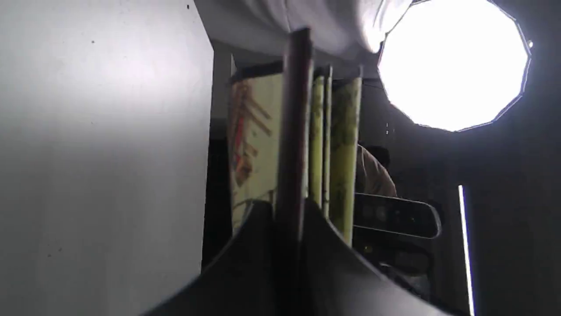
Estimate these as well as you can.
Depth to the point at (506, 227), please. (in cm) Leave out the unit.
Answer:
401.2
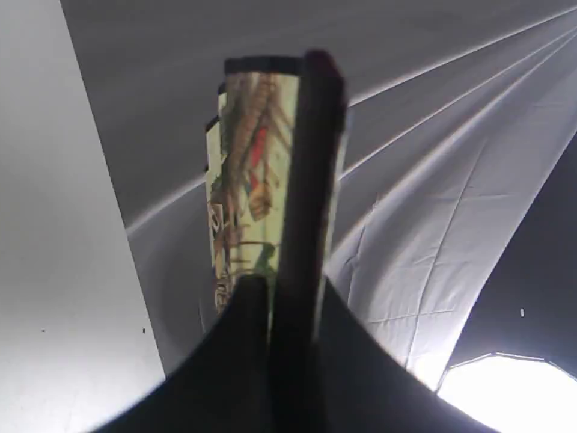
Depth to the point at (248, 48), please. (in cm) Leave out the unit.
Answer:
129.1
